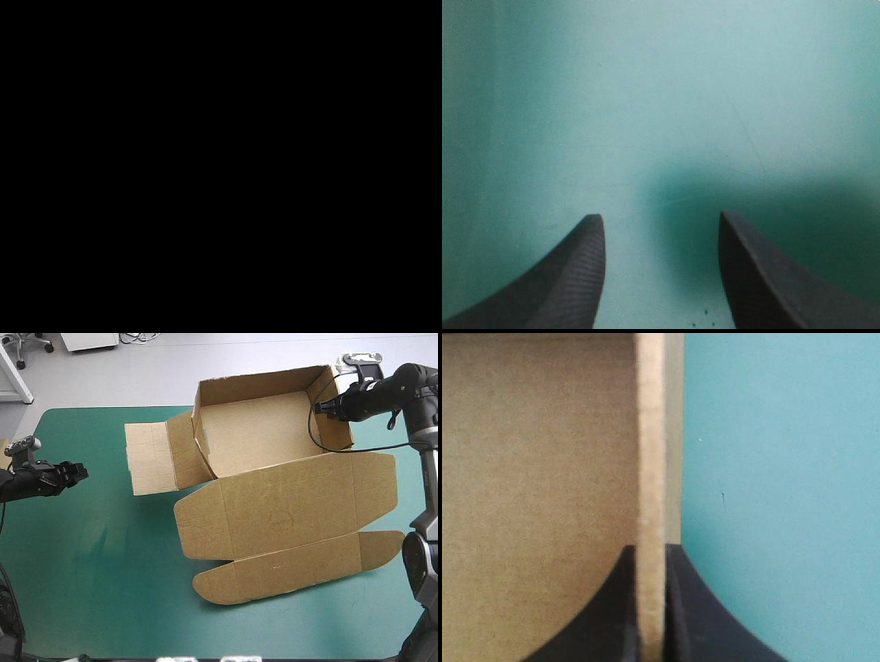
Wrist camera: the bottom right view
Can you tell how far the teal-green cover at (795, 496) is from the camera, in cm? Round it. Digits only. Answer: 36
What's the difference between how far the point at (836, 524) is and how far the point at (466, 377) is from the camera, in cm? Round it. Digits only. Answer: 19
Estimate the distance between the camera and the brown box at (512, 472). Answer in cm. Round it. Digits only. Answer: 17
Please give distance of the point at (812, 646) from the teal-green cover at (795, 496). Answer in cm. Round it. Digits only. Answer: 12
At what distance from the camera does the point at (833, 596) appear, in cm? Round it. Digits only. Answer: 34
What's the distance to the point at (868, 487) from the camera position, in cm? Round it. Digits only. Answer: 36
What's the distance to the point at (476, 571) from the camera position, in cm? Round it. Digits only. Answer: 18
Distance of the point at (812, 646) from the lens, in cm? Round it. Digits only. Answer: 34
